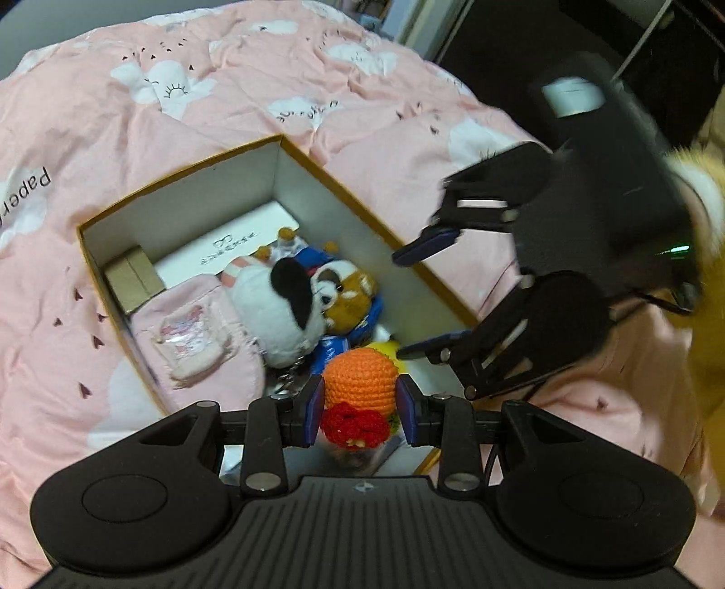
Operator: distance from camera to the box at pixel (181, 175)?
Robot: 0.244 metres
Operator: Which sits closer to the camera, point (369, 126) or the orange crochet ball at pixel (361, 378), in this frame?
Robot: the orange crochet ball at pixel (361, 378)
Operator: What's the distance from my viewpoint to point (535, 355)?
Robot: 0.165 metres
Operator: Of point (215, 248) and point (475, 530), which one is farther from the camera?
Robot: point (215, 248)
